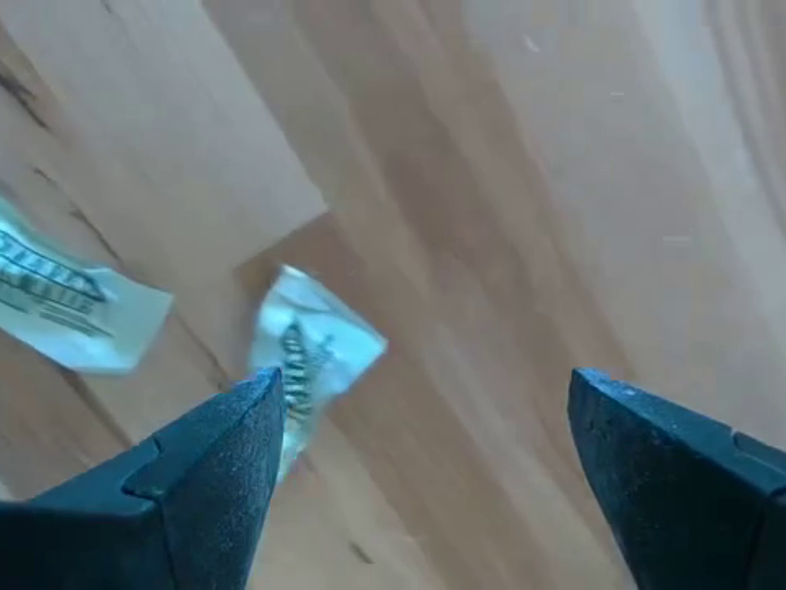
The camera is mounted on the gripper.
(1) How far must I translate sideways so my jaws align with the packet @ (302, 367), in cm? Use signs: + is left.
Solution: 3.3
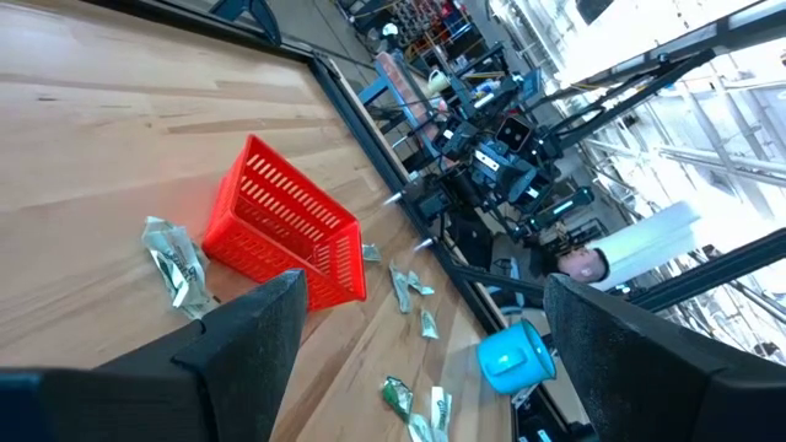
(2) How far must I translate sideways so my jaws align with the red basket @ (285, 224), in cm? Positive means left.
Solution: 12.6
